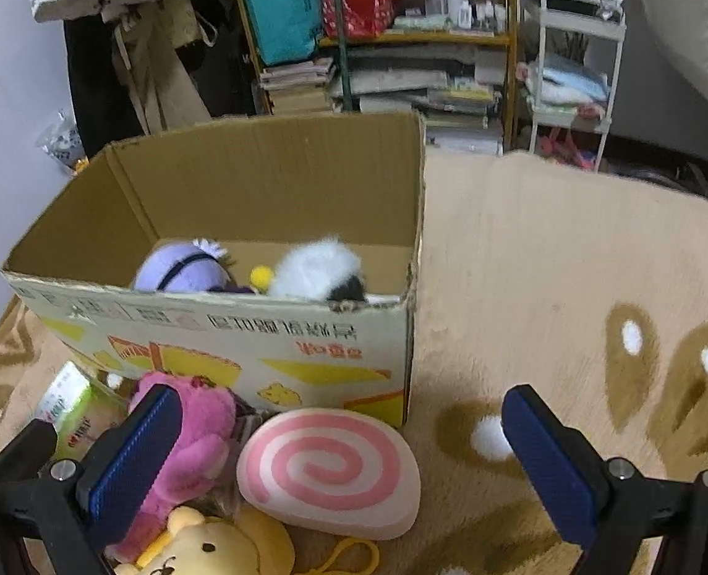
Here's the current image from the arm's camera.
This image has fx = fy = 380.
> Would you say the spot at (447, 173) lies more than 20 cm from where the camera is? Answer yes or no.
yes
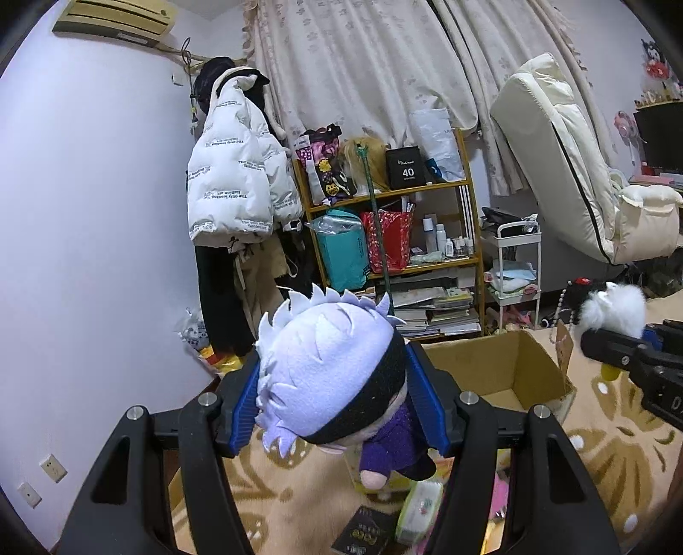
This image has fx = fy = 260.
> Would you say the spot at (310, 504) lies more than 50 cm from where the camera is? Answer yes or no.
no
